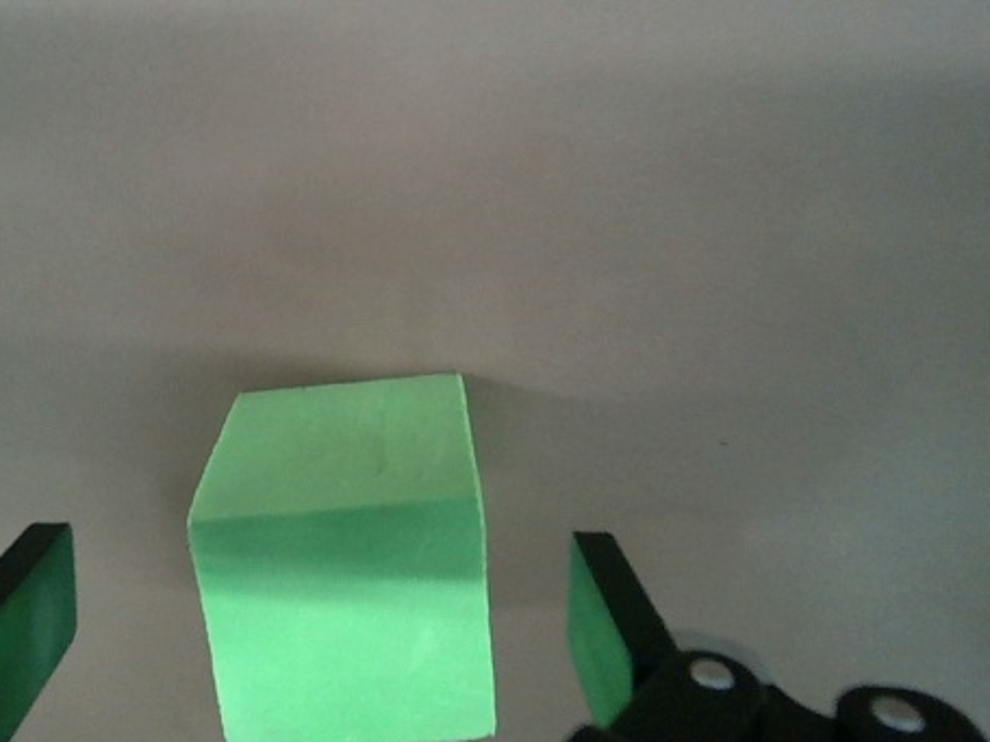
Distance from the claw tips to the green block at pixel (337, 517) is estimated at 0.012m.
